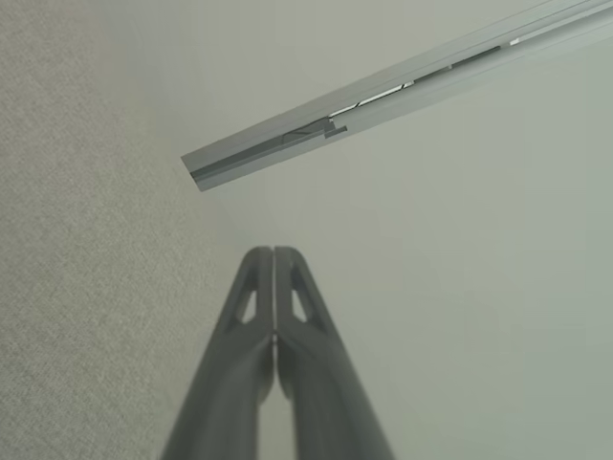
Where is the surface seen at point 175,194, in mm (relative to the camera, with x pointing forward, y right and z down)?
(373, -106, -28)

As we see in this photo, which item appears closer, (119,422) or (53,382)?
(53,382)

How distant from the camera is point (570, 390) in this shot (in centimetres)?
97.5

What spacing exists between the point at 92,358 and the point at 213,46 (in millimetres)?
539

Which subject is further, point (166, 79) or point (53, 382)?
point (166, 79)

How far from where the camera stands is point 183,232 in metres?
0.356

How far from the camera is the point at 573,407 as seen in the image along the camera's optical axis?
0.999 metres

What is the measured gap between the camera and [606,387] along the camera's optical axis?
3.185 feet

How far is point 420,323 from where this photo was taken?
896 mm

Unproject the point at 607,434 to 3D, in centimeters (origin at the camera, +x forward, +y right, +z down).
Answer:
(103.5, 65.2, 44.5)

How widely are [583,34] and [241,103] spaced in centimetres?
48.2

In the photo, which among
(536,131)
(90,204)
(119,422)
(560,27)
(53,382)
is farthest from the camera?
(536,131)

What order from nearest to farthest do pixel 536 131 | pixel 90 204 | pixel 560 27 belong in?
pixel 90 204
pixel 560 27
pixel 536 131

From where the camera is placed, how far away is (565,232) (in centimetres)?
80.3

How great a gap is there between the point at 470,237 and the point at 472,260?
48 mm

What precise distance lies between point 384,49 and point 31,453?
2.050ft

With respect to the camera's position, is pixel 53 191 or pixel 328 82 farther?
pixel 328 82

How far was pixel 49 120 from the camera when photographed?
0.241 metres

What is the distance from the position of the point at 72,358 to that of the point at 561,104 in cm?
73.1

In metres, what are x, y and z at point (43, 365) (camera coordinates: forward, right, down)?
(0.185, -0.108, 0.056)

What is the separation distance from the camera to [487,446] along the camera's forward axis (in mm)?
1060

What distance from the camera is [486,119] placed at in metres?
0.710

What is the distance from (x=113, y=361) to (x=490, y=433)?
1.024 m
